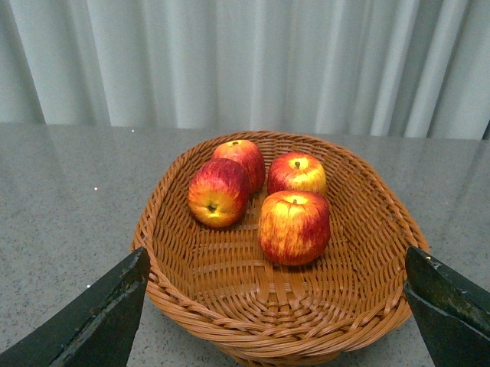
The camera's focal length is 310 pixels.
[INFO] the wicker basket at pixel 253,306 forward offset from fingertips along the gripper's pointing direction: 9.2 centimeters
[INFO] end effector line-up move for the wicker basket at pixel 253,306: 0.2 centimeters left and 14.2 centimeters down
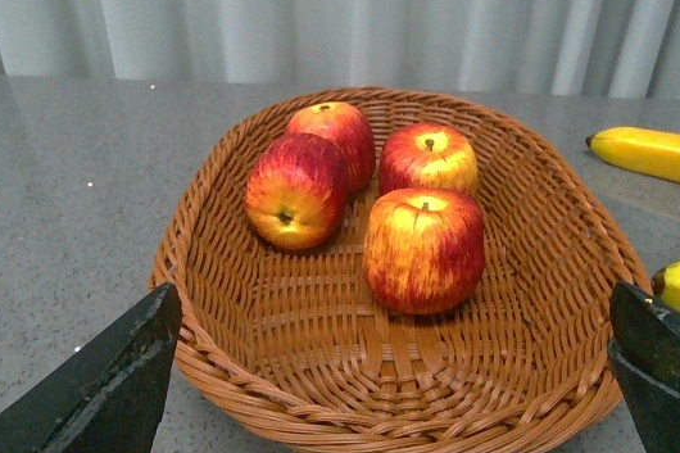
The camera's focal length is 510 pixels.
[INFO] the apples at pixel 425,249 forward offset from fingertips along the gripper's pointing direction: 12.8 centimeters
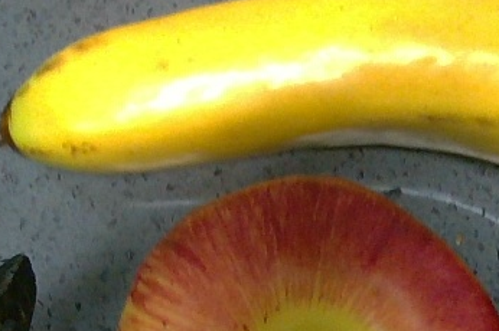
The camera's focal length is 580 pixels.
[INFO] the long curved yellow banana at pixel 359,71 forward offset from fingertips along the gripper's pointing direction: 4.2 centimeters
